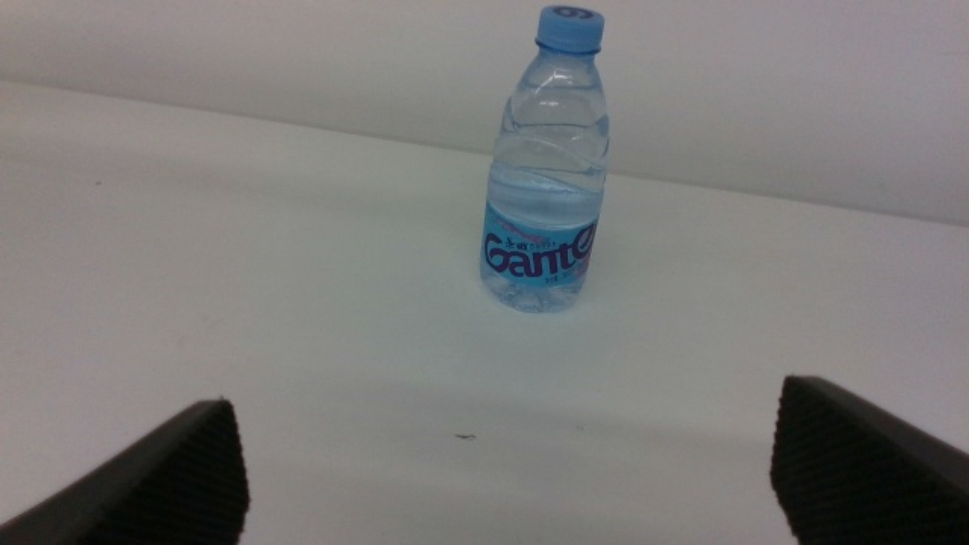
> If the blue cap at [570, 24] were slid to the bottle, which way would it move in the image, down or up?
down
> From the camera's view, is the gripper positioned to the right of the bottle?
no
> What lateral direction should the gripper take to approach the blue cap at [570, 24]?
right
